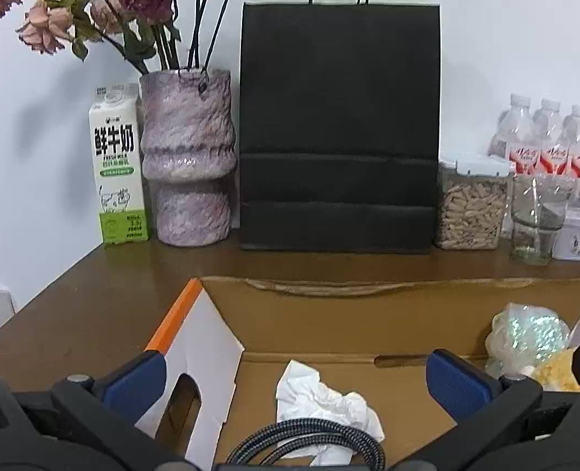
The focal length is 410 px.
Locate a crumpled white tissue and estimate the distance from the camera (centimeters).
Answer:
(326, 402), 22.7 centimeters

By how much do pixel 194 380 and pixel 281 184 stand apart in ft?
1.076

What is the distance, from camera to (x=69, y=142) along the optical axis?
628 millimetres

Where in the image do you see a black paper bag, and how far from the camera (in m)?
(338, 126), 0.487 m

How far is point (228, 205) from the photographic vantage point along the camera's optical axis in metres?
0.581

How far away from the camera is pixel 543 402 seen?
8.0cm

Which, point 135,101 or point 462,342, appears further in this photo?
point 135,101

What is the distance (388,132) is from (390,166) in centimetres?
4.2

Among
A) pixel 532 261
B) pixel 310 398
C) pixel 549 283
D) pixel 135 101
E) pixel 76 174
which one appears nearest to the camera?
pixel 310 398

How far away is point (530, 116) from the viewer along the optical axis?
1.721 ft

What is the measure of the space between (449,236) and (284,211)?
223mm

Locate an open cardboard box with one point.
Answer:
[355,317]

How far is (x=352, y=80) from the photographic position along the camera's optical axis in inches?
18.47

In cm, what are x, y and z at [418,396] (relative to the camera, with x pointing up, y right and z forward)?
(-11.1, 8.9, 25.7)

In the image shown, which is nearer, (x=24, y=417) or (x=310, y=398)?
(x=24, y=417)

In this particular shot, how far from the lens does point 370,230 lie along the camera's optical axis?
0.515 m

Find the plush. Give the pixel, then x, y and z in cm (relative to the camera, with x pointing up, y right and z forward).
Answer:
(554, 373), at (-8.3, 16.1, 20.1)

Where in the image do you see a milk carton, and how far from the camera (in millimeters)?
[119,168], 537 millimeters

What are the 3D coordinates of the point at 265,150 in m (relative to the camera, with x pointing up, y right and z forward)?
(0.107, -0.031, 0.505)

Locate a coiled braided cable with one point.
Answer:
(306, 442)

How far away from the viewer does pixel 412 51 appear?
1.461 ft

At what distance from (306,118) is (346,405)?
0.360 metres

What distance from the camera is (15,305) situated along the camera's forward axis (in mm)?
755
